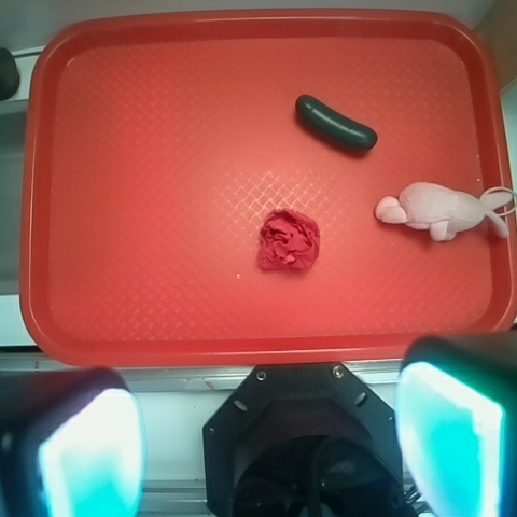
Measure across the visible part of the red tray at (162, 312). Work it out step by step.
Real size ≈ 41.4 cm
Edge pixels: (22, 193), (510, 182)
Apparent size = √((510 - 22)² + (193 - 182)²) = 488 px
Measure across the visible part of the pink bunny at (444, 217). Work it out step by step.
Real size ≈ 4.2 cm
Edge pixels: (443, 241), (447, 187)
Apparent size = √((447 - 443)² + (241 - 187)²) = 54 px
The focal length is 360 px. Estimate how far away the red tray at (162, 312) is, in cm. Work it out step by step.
Distance from the camera = focal length · real size / apparent size = 360 · 41.4 / 488 = 30.5 cm
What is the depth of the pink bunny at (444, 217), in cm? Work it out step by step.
Distance from the camera = focal length · real size / apparent size = 360 · 4.2 / 54 = 28.0 cm
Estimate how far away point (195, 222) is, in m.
0.300
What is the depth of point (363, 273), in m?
0.299
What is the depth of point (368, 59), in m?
0.315
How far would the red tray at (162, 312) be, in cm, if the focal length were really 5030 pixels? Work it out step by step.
Distance from the camera = focal length · real size / apparent size = 5030 · 41.4 / 488 = 426.7 cm
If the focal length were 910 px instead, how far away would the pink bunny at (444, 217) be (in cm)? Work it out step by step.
Distance from the camera = focal length · real size / apparent size = 910 · 4.2 / 54 = 70.8 cm
